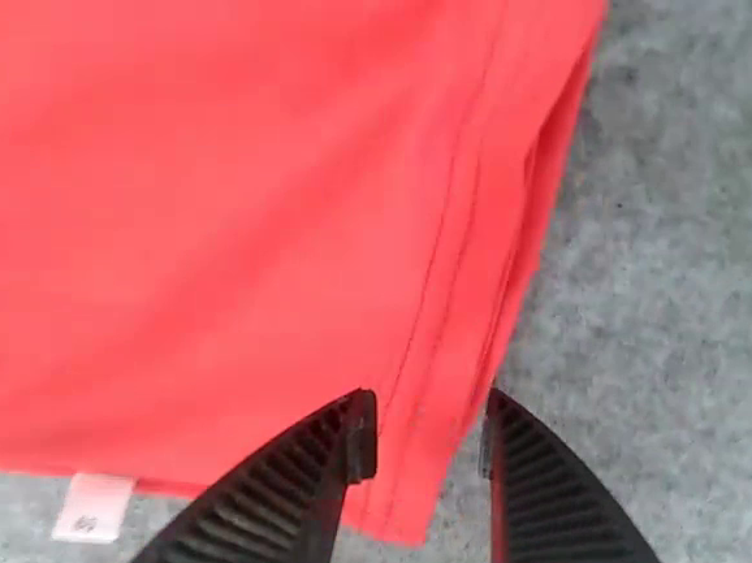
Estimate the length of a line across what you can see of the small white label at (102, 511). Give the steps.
Real size ≈ 2.0 cm
Endpoints: (64, 499), (123, 519)
Apparent size = √((123 − 64)² + (519 − 499)²) = 62 px
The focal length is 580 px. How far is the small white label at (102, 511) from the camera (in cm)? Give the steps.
Depth = focal length × real size / apparent size = 580 × 2.0 / 62 = 18.7 cm
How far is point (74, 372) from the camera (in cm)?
17.5
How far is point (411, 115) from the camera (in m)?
0.15
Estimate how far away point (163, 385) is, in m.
0.18
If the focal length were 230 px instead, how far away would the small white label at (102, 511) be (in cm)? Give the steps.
Depth = focal length × real size / apparent size = 230 × 2.0 / 62 = 7.4 cm
